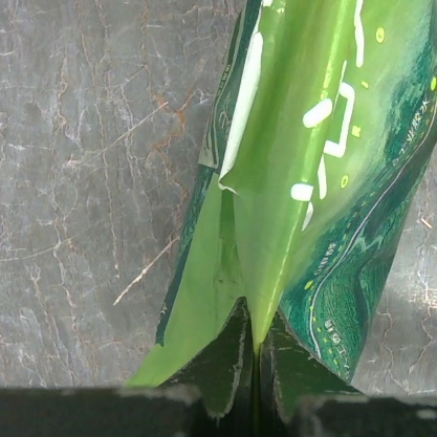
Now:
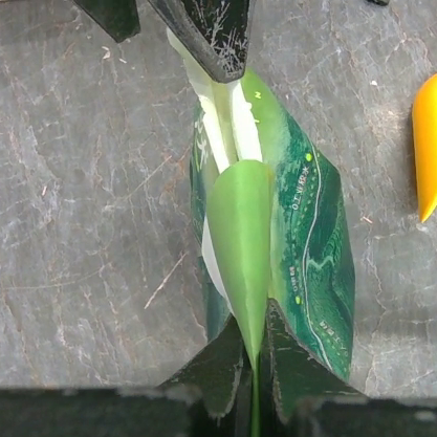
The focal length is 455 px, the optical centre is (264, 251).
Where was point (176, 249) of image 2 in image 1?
[163, 232]
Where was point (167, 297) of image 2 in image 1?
[145, 292]
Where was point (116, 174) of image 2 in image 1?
[87, 118]
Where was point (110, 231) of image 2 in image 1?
[73, 196]
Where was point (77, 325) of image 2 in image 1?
[18, 316]
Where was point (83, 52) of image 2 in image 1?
out of view
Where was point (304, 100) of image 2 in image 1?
hidden
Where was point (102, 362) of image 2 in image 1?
[50, 366]
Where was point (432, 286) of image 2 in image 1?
out of view
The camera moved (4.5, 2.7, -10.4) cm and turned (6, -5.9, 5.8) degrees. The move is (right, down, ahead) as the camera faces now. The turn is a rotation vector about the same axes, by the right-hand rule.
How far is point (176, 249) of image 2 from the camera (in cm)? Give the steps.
In image 1: (163, 232)
Lens distortion: small
Corrected for the turn = (163, 232) rotated by (-6, 5.9, -5.8) degrees = (212, 287)
Disparity in y = 287 − 249 = 38 px
Pixels from centre = 287 − 251 = 36 px
Depth = (focal length × move down − pixels from centre × move ahead) / disparity = (455 × 2.7 − 36 × (-10.4)) / 38 = (1228.5 − (-374.4)) / 38 = 1602.9 / 38 = 42.2 cm
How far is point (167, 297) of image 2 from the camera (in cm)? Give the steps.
In image 1: (145, 292)
Lens distortion: small
Corrected for the turn = (145, 292) rotated by (-6, 5.9, -5.8) degrees = (199, 349)
Disparity in y = 349 − 297 = 52 px
Pixels from centre = 349 − 251 = 98 px
Depth = (focal length × move down − pixels from centre × move ahead) / disparity = (455 × 2.7 − 98 × (-10.4)) / 52 = (1228.5 − (-1019.2)) / 52 = 2247.7 / 52 = 43.2 cm
